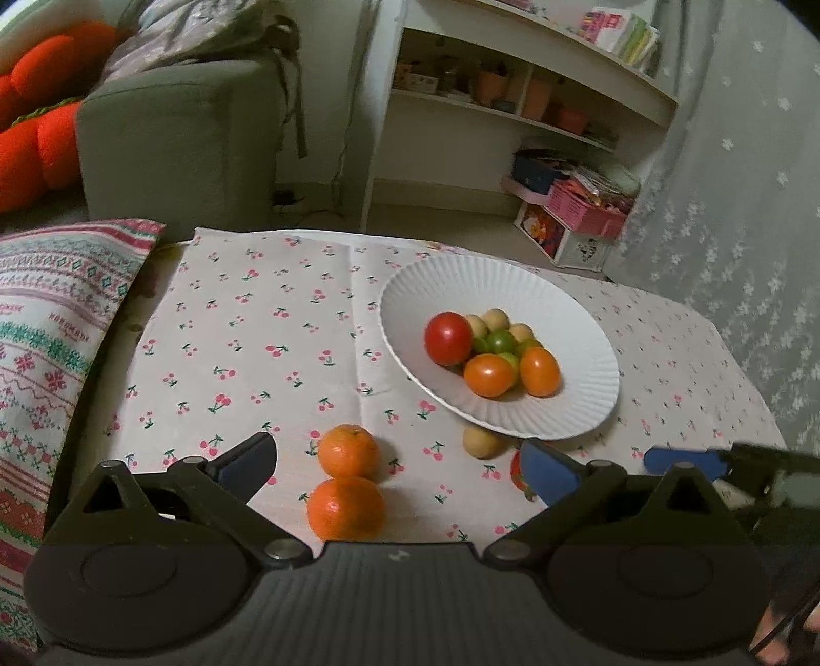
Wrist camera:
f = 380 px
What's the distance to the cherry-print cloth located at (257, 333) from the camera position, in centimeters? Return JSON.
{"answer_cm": 30.5}
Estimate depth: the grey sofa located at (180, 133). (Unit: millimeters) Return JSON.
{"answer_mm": 293}
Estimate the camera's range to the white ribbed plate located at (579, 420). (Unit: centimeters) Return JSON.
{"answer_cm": 25.0}
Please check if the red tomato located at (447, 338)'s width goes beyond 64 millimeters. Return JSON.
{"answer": false}
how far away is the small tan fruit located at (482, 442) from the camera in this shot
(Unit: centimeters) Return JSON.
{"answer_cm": 24.9}
